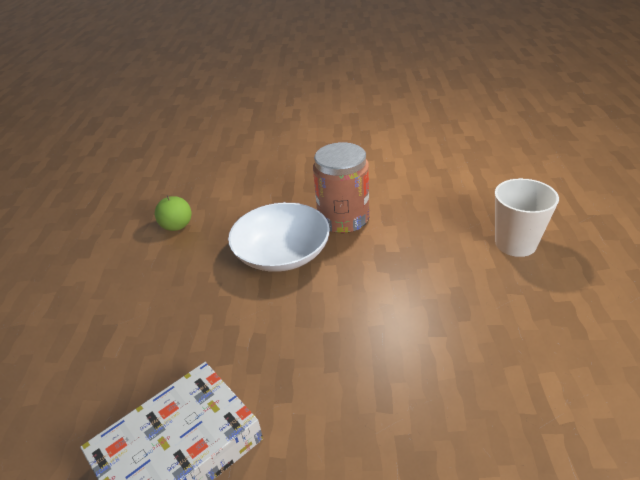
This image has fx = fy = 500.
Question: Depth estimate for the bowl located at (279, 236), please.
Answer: ~33.2 inches

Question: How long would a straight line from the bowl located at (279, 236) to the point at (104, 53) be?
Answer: ~48.6 inches

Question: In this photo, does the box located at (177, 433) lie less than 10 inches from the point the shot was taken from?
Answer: nope

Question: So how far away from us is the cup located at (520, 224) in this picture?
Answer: ~28.3 inches

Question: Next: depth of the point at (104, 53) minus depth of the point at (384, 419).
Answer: ~43.8 inches

